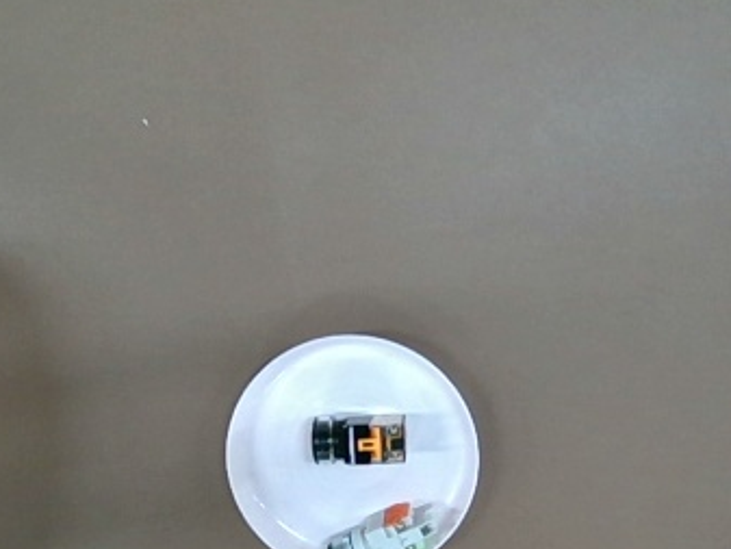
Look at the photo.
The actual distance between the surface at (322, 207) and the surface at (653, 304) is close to 24.7 centimeters.
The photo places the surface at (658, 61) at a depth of 57.9 centimeters.
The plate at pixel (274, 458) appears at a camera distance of 62.3 centimeters.
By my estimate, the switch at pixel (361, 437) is 58.5 centimeters from the camera.
